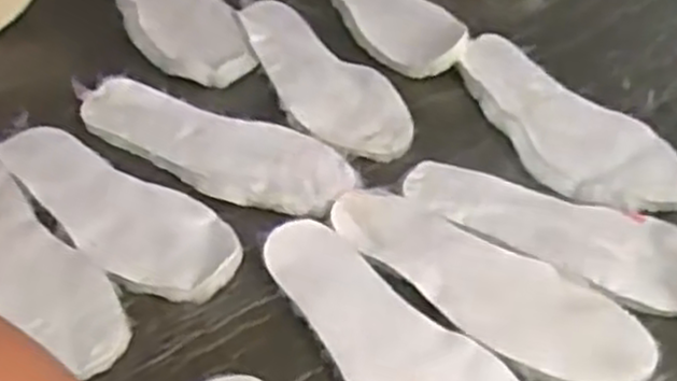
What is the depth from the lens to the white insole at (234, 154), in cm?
73.1
